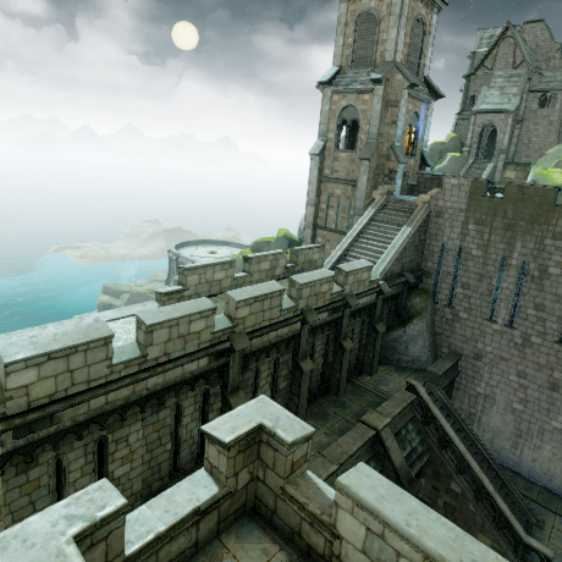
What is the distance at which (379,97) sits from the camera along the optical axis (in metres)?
23.3

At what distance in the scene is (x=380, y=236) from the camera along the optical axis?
21.8 m

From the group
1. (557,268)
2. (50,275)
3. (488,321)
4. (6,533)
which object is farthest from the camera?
(50,275)

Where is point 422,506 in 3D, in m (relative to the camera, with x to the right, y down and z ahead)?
(1.86, 2.91, 5.38)

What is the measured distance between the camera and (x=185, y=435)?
12938 millimetres

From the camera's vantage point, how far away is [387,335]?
21.6 meters

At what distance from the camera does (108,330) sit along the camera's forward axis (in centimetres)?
989

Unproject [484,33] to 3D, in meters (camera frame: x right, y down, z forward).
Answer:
(26.36, -32.04, 46.39)

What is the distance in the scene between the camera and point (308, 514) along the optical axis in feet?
20.0

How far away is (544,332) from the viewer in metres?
19.1

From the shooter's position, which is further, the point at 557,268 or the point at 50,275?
the point at 50,275

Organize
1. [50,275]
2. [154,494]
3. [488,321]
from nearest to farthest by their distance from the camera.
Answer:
1. [154,494]
2. [488,321]
3. [50,275]

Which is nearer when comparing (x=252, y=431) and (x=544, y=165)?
(x=252, y=431)

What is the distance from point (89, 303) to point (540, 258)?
70745 mm

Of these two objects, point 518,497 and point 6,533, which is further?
point 518,497

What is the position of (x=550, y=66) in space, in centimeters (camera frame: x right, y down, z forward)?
(3277, -2606, 4359)

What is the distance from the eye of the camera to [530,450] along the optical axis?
2010cm

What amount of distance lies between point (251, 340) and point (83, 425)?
5.21 m

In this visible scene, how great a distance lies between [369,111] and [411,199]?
6.45 meters

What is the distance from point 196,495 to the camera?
618 centimetres

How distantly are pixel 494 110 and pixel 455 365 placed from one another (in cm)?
3624

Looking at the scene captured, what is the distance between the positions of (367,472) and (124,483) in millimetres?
8619

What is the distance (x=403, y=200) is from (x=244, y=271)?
37.1 ft
